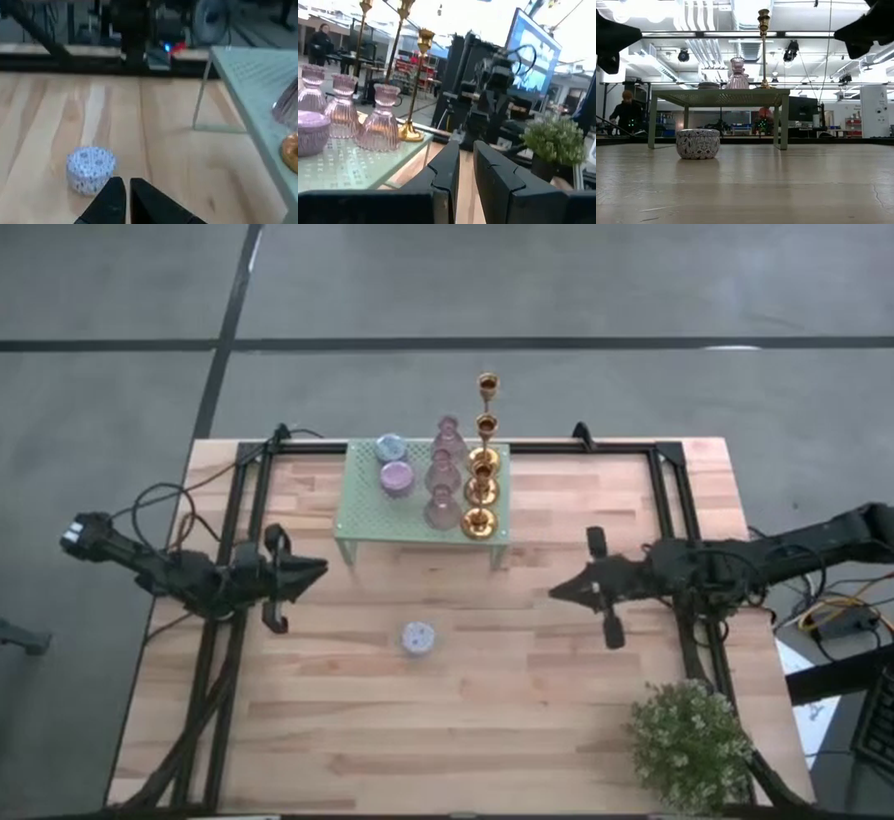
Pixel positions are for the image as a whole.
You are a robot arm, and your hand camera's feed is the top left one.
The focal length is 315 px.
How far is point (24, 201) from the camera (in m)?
0.38
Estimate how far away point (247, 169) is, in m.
0.43
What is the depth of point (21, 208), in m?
0.37
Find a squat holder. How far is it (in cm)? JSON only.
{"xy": [90, 170], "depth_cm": 36.4}
